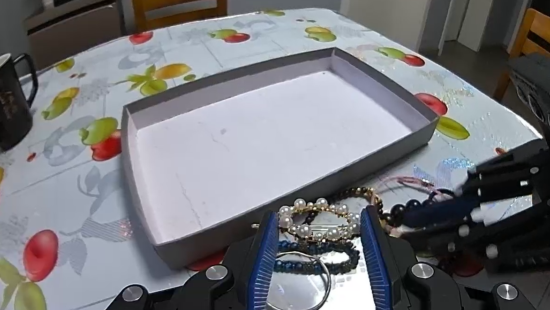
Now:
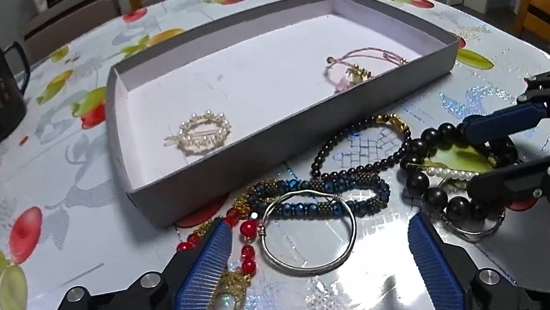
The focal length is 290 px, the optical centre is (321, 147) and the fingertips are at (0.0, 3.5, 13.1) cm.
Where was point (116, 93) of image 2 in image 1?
[129, 134]
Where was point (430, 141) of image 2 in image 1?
[397, 215]
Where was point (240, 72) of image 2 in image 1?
[241, 127]
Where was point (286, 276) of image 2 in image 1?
out of view
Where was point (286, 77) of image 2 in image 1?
[282, 140]
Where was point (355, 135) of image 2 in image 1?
[336, 204]
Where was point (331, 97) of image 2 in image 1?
[319, 179]
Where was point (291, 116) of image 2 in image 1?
[286, 194]
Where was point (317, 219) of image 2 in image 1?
[301, 274]
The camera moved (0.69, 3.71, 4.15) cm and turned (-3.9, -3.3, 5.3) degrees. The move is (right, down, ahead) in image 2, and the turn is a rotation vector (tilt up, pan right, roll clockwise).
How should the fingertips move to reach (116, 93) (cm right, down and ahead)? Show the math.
Same point in image 1: (129, 134)
Lens distortion: too large to triangulate
Depth ~ 21.4 cm
Right of the camera ~ -18.7 cm
Down from the camera ~ -4.9 cm
From the fingertips = (right, down, depth) - fingertips = (-18.7, -4.9, 21.4) - (0.0, 3.5, 13.1) = (-18.7, -8.4, 8.3) cm
If I closed now, would that point be between the fingertips? no
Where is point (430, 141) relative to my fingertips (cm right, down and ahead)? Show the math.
Same point in image 1: (397, 215)
Lens distortion: too large to triangulate
Depth ~ 18.2 cm
Right of the camera ~ 7.2 cm
Down from the camera ~ -0.4 cm
From the fingertips = (right, down, depth) - fingertips = (7.2, -0.4, 18.2) - (0.0, 3.5, 13.1) = (7.2, -3.9, 5.1) cm
If I closed now, would that point be between the fingertips? no
